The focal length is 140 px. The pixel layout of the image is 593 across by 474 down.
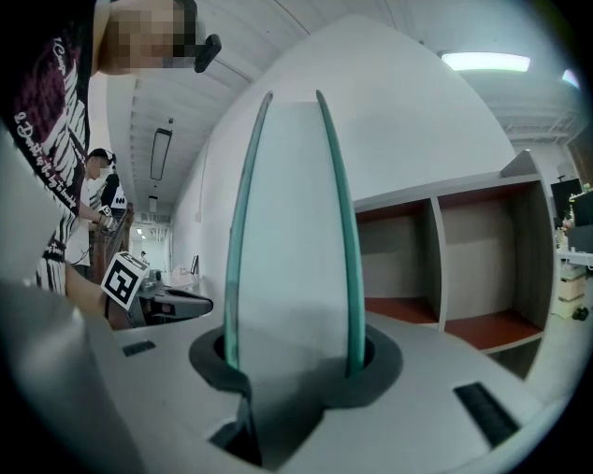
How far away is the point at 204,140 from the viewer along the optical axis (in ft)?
5.219

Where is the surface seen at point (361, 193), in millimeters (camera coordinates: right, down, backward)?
(181, -120, -364)

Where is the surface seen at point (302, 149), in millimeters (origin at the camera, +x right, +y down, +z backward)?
(4, -57, -83)

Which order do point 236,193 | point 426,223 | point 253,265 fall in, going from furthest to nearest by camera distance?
point 236,193, point 426,223, point 253,265

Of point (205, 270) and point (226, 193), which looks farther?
point (205, 270)

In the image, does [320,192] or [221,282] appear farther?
[221,282]

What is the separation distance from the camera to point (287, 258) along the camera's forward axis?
6.7 centimetres

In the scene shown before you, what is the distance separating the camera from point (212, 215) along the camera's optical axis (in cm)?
103.9

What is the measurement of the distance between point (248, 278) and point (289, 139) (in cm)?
9.1

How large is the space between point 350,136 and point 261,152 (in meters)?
0.446

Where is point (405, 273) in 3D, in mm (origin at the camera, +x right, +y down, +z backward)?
(262, 88, -286)

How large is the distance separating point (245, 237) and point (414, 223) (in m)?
0.372

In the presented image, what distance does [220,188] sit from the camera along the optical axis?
0.975 m

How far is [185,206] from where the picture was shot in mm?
1958

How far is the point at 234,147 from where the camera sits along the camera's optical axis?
0.896m

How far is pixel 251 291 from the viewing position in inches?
2.49

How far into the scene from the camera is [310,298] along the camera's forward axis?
63 mm

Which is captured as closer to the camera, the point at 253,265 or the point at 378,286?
the point at 253,265

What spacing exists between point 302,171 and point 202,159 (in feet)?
6.995

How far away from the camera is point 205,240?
1.141 meters

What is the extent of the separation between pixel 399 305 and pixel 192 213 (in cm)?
209.5

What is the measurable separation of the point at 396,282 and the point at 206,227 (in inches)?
53.58

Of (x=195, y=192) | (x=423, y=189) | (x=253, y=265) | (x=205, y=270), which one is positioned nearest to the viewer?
(x=253, y=265)
